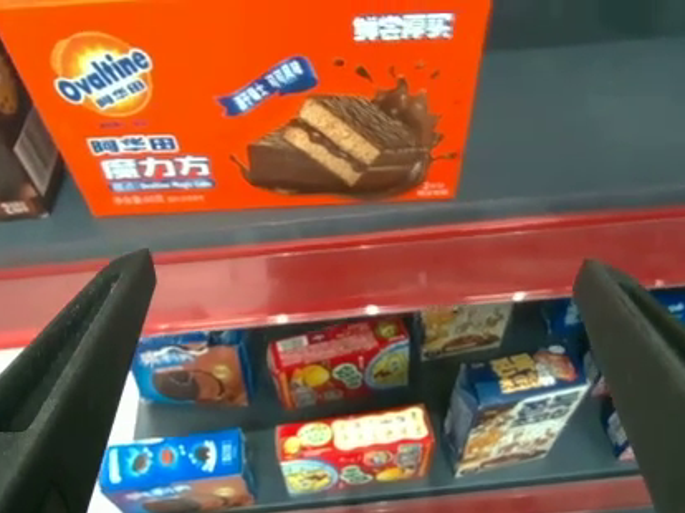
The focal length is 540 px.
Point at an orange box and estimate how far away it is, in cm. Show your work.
Position in the image: (240, 100)
Opposite edges: (38, 108), (470, 108)
Span in pixels = 470 - 38 = 432 px
Actual span ≈ 16.4 cm
Distance = focal length · actual span / span in pixels = 540 · 16.4 / 432 = 20.5 cm
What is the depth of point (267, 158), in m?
0.220
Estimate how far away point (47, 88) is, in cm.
19.6
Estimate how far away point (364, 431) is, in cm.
49.0
